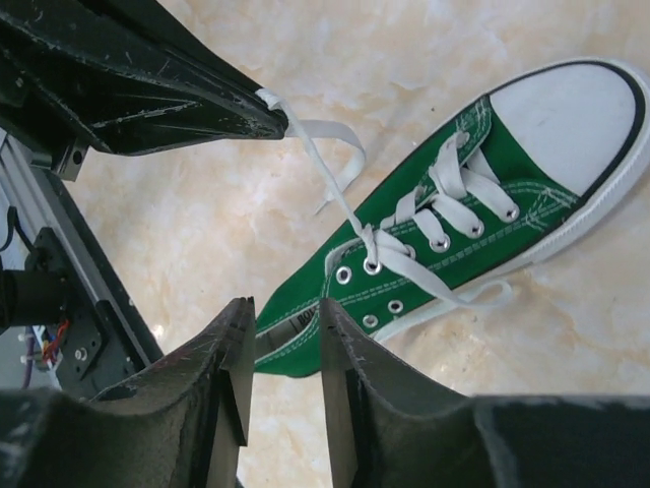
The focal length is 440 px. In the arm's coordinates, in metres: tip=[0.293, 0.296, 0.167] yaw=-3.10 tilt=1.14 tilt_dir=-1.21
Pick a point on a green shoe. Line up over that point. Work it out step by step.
Green shoe: at (533, 162)
Going straight down, the gripper lands at: (404, 313)
Error right in the picture ≈ 0.071 m
Error up in the picture ≈ 0.070 m
Picture right, in the arm's axes = (cos(yaw), sin(yaw)) = (cos(-3.10), sin(-3.10)) = (-0.999, -0.042)
Picture up, in the arm's axes = (-sin(yaw), cos(yaw)) = (0.042, -0.999)
Move = error right * picture right + error up * picture up = 0.071 * (-0.999, -0.042) + 0.070 * (0.042, -0.999) = (-0.068, -0.073) m
Goal = tip + move = (0.293, 0.296) + (-0.068, -0.073) = (0.225, 0.223) m
Length of the move = sqrt((-0.068)^2 + (-0.073)^2) = 0.100 m
Already lined up (within 0.02 m)? 0.100 >= 0.02, so no
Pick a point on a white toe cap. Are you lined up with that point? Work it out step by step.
White toe cap: at (566, 111)
Going straight down, the gripper lands at: (404, 313)
Error right in the picture ≈ 0.086 m
Error up in the picture ≈ 0.092 m
Picture right, in the arm's axes = (cos(yaw), sin(yaw)) = (cos(-3.10), sin(-3.10)) = (-0.999, -0.042)
Picture up, in the arm's axes = (-sin(yaw), cos(yaw)) = (0.042, -0.999)
Move = error right * picture right + error up * picture up = 0.086 * (-0.999, -0.042) + 0.092 * (0.042, -0.999) = (-0.082, -0.096) m
Goal = tip + move = (0.293, 0.296) + (-0.082, -0.096) = (0.211, 0.200) m
Length of the move = sqrt((-0.082)^2 + (-0.096)^2) = 0.126 m
Lined up (within 0.02 m)? 0.126 >= 0.02, so no
